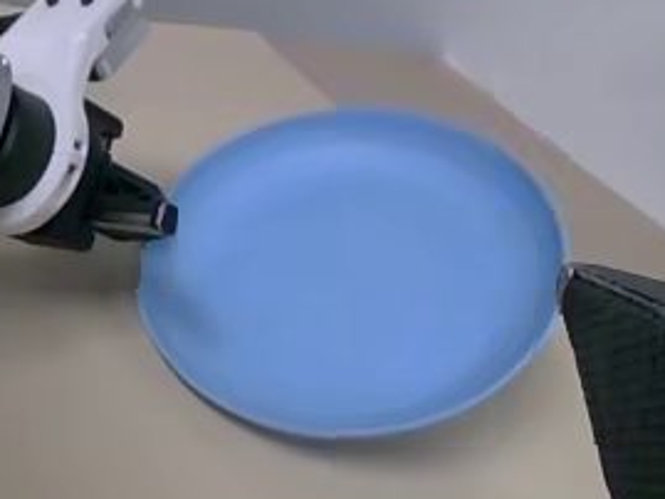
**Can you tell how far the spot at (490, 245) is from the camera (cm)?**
45.5 centimeters

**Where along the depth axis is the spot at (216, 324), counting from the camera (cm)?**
43.9 centimeters

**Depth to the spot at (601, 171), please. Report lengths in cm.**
80.7 centimeters

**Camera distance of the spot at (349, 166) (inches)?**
19.6 inches

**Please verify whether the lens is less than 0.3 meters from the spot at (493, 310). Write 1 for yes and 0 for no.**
0

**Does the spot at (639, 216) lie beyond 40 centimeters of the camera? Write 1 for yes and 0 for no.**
1

